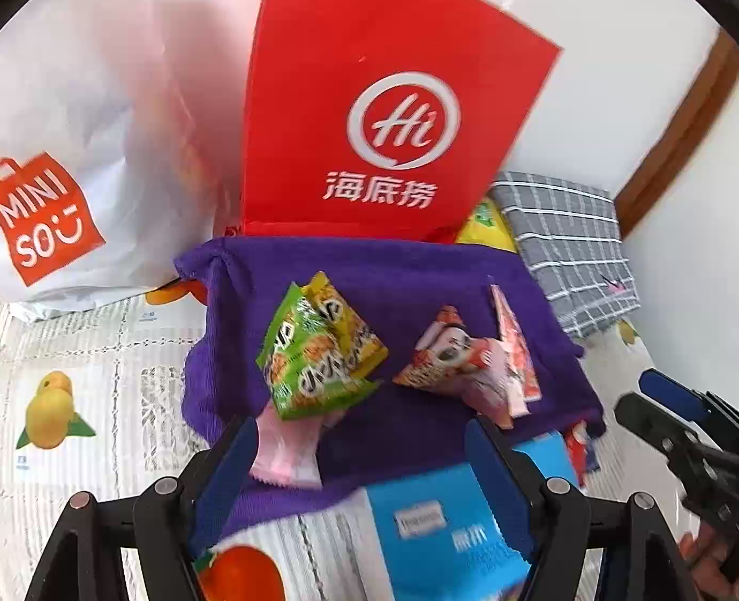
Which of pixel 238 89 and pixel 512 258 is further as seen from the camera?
pixel 512 258

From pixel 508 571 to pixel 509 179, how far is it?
1.367 feet

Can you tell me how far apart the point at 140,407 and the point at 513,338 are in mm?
316

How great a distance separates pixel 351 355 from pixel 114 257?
0.614 feet

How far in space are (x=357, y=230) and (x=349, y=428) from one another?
6.73 inches

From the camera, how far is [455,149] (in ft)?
0.803

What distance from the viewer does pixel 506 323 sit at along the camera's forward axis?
11.44 inches

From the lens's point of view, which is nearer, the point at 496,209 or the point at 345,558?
the point at 345,558

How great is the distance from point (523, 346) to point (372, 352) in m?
0.146

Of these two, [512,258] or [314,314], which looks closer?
[314,314]

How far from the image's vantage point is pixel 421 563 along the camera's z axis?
0.401ft

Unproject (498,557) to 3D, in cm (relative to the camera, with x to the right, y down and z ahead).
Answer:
(7.3, 13.8, 12.9)

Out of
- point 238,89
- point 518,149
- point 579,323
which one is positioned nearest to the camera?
point 238,89

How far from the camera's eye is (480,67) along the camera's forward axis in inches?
7.32

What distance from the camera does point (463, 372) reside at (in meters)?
0.221

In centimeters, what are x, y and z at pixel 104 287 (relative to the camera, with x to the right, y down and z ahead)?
(-22.1, -1.7, 21.0)

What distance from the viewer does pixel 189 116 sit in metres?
0.208

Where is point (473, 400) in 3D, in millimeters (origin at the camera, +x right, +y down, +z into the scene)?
(79, 74, 233)

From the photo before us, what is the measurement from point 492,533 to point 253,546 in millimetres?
142

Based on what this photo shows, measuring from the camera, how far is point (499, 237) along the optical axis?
0.365 meters

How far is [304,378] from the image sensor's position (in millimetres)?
169

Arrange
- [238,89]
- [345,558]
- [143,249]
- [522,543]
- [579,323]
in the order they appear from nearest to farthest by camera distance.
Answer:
[522,543] < [345,558] < [143,249] < [238,89] < [579,323]

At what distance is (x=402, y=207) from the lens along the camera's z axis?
285mm
